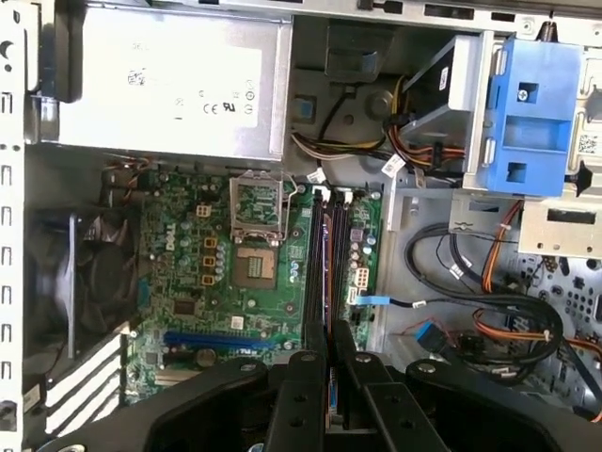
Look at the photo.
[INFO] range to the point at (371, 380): 103 mm
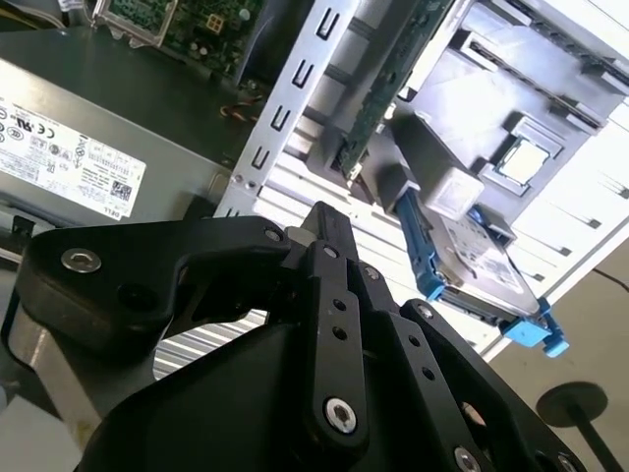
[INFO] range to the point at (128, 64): 254 mm
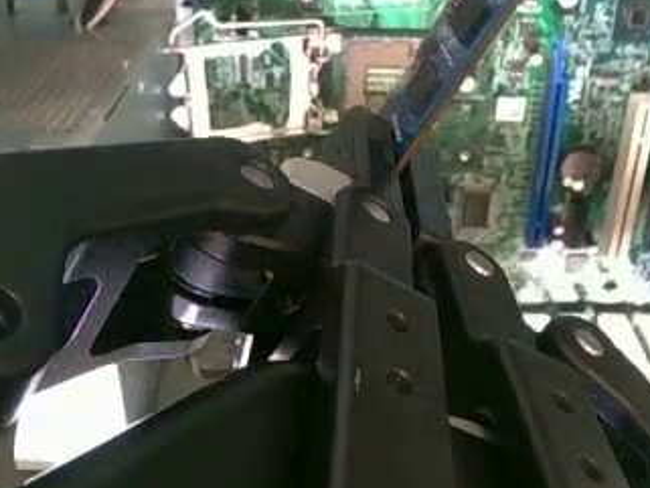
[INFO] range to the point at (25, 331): 71 mm
